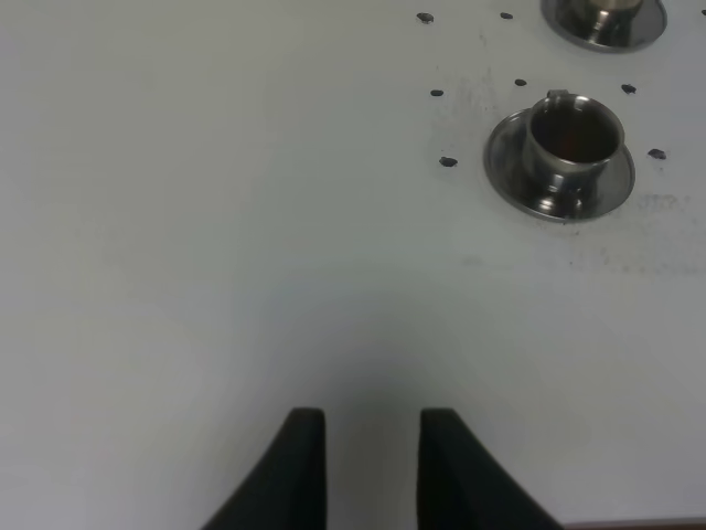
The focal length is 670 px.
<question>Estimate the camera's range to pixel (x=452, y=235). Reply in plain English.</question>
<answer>The camera sees pixel (x=452, y=235) at a depth of 387 millimetres.</answer>
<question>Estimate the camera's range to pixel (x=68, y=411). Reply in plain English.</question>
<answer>The camera sees pixel (x=68, y=411) at a depth of 317 millimetres.</answer>
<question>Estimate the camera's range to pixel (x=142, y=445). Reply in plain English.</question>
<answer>The camera sees pixel (x=142, y=445) at a depth of 310 millimetres.</answer>
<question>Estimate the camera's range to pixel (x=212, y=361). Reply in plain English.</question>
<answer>The camera sees pixel (x=212, y=361) at a depth of 335 millimetres.</answer>
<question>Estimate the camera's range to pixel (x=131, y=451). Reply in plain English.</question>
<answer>The camera sees pixel (x=131, y=451) at a depth of 308 millimetres.</answer>
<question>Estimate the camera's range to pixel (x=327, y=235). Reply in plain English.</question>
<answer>The camera sees pixel (x=327, y=235) at a depth of 382 millimetres.</answer>
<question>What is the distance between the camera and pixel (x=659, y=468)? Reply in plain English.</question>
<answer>From the look of it, pixel (x=659, y=468) is 315 millimetres from the camera.</answer>
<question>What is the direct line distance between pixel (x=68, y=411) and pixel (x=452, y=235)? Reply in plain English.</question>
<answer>The straight-line distance between pixel (x=68, y=411) and pixel (x=452, y=235) is 220 millimetres.</answer>
